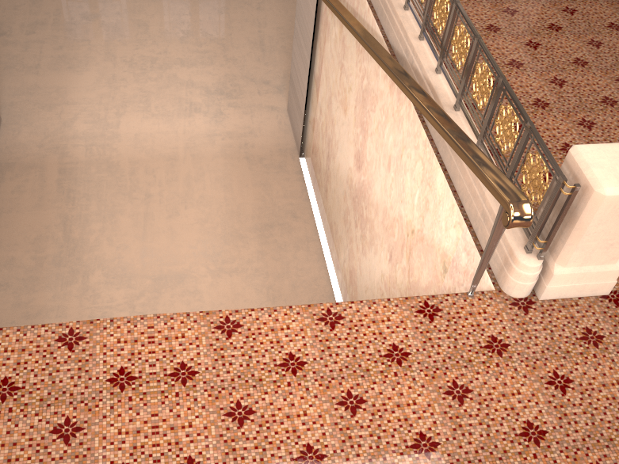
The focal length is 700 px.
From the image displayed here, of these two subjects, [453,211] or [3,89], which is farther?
[3,89]

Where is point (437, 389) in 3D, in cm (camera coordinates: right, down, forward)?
(66, 81, 358)

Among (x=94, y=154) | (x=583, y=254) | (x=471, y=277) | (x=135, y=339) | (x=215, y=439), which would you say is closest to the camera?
(x=215, y=439)

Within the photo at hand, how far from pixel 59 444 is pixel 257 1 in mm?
10429

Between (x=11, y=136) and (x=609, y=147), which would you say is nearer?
(x=609, y=147)

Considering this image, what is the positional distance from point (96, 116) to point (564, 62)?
629 cm

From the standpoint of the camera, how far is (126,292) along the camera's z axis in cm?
761

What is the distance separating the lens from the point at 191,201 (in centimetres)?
874

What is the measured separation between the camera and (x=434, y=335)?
383 cm

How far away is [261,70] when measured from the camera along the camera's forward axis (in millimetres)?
10926

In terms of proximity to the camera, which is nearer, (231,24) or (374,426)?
(374,426)

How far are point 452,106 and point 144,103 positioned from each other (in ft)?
20.3

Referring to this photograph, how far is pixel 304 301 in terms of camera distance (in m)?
7.77

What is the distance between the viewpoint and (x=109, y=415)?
3276 millimetres

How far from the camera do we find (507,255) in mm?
4042

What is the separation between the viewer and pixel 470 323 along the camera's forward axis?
12.8ft

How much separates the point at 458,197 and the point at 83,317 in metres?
4.44

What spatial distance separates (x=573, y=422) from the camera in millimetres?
3515

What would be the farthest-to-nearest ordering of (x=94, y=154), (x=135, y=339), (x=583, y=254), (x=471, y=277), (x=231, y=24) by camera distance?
(x=231, y=24)
(x=94, y=154)
(x=471, y=277)
(x=583, y=254)
(x=135, y=339)

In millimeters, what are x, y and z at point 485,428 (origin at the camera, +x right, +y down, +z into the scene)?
(880, 982, 3438)

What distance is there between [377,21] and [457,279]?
103 inches

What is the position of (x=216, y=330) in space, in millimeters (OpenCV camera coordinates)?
(-498, 528, 3702)

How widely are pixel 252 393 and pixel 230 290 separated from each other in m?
4.38
